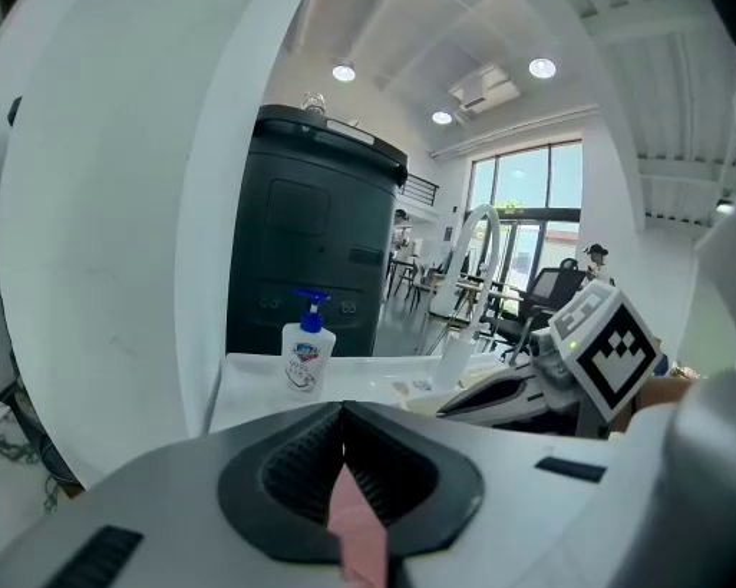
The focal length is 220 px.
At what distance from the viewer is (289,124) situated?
39.4 centimetres

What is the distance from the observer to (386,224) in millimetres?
651

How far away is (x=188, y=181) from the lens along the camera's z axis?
0.344ft

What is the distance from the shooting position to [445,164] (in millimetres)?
6108

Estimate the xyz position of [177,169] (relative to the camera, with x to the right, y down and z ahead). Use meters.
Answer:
(-0.118, -0.080, 0.094)

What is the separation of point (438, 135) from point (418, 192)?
193.4 centimetres

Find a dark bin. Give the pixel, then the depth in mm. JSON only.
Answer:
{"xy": [312, 230], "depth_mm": 524}

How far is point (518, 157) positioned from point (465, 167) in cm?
150.7

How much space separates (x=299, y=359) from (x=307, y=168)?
455 millimetres

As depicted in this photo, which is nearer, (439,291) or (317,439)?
(317,439)

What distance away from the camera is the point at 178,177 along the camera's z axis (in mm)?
96

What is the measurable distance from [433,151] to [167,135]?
7434mm

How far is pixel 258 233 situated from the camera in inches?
18.37

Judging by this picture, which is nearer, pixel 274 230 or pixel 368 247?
pixel 274 230

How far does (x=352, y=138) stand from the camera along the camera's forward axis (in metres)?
0.46

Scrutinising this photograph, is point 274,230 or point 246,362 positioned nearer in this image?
point 246,362

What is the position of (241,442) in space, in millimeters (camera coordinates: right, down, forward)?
(-40, 50, 56)

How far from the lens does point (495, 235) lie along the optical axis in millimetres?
377
